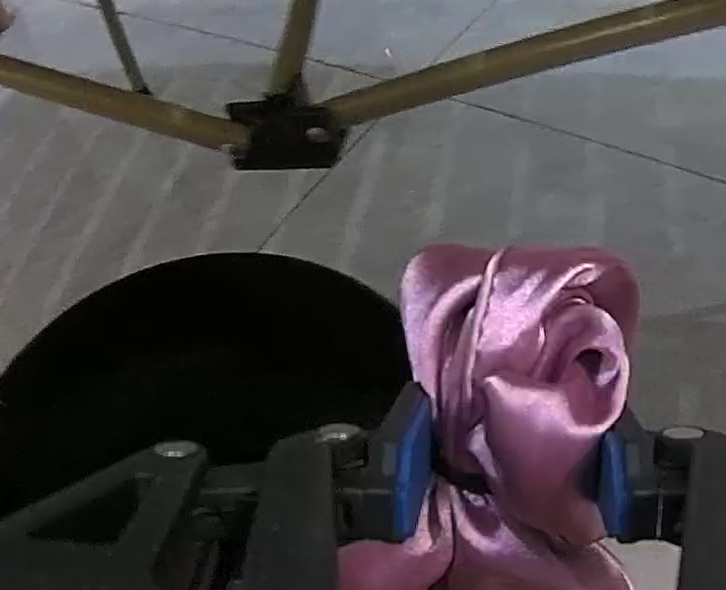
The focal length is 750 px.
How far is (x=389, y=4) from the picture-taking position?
942 millimetres

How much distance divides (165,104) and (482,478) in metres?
0.236

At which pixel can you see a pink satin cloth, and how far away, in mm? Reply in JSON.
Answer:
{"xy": [530, 382], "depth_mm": 123}

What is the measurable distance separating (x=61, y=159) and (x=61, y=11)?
1.393ft

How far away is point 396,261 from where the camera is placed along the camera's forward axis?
665 millimetres

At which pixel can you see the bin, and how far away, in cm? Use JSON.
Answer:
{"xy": [188, 354], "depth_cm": 36.1}

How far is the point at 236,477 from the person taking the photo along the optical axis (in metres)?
0.102

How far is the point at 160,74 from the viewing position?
930 millimetres

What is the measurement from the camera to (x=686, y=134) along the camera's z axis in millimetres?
700

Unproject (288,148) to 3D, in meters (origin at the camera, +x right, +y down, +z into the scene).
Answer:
(-0.032, -0.060, 0.305)

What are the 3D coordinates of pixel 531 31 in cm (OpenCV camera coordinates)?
(19.8, -31.9, 85.1)

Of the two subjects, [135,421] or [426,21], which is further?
[426,21]

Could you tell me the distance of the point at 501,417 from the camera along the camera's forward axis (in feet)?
0.392

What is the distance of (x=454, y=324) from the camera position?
14.2cm

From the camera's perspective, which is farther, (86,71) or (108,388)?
(86,71)

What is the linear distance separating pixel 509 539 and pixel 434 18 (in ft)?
2.872

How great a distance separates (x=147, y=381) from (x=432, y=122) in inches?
19.90

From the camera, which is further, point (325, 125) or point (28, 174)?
point (28, 174)

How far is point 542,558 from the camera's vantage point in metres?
0.122
